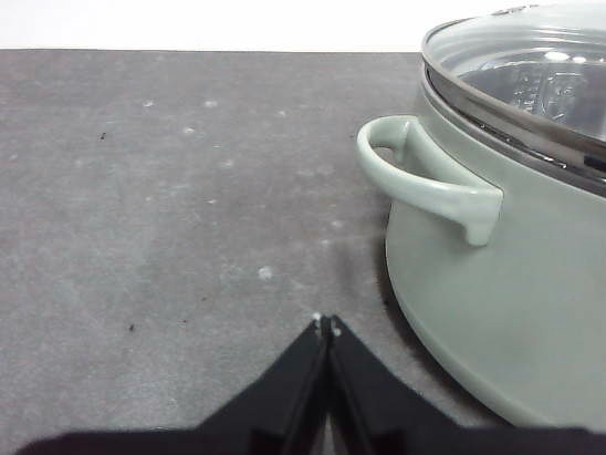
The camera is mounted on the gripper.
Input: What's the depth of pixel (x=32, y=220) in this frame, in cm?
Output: 36.8 cm
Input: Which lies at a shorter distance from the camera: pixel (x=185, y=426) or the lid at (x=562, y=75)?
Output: pixel (x=185, y=426)
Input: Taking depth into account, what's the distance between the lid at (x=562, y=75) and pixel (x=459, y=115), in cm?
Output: 16.4 cm
